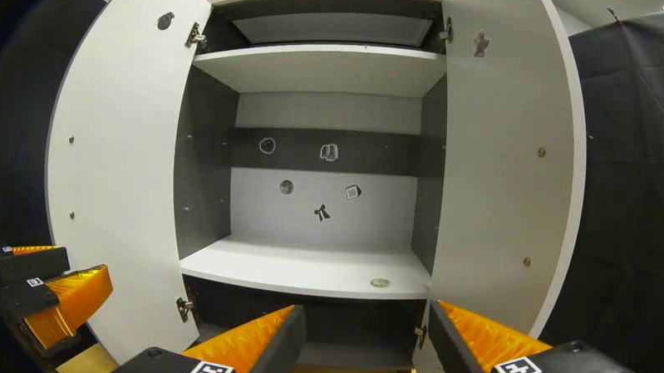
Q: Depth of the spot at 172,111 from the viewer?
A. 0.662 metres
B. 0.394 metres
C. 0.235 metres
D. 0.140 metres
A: B.
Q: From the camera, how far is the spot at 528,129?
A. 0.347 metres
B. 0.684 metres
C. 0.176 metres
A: C.
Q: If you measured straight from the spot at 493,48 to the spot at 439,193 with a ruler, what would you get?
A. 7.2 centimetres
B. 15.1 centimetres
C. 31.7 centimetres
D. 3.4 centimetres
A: C.
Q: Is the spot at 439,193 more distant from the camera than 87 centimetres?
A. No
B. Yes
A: A.
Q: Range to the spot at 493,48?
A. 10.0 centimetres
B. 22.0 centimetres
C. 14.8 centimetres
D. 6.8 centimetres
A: B.
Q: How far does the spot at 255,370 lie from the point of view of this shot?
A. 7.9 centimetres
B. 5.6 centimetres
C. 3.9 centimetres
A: A.
